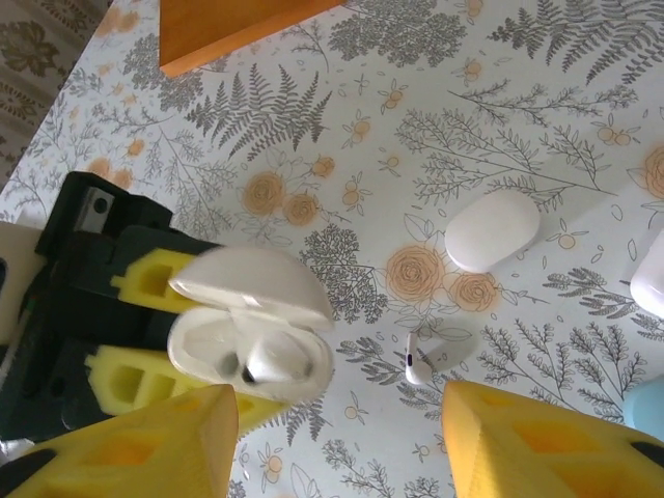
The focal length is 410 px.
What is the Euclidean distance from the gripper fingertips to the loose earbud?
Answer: 17.4 cm
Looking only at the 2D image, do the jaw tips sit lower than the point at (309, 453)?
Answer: no
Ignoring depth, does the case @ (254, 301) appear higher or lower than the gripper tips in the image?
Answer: higher
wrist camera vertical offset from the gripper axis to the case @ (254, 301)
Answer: 1.3 cm up
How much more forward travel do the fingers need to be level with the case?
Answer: 2.3 cm
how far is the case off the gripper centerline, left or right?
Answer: 2.2 cm left
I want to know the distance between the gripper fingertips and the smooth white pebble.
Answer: 18.7 cm
